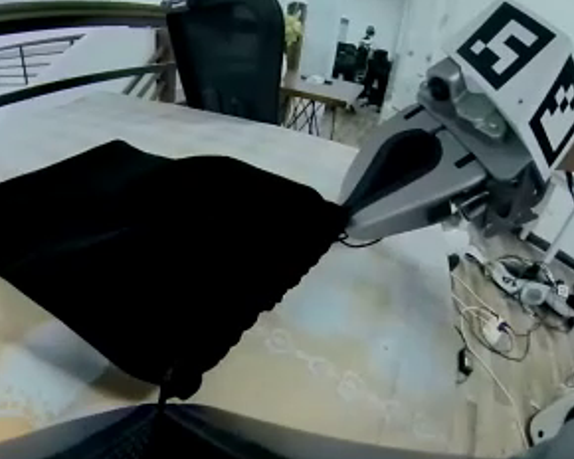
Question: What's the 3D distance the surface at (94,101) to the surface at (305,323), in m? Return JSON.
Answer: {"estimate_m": 0.704}

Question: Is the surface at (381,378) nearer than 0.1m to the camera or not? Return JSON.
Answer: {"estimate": false}

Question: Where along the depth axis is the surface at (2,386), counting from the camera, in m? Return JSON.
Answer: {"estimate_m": 0.092}

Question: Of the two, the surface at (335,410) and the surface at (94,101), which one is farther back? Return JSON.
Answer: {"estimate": "surface at (94,101)"}

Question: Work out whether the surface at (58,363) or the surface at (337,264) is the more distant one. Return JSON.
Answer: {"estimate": "surface at (337,264)"}

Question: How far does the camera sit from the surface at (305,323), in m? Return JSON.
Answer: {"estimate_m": 0.203}

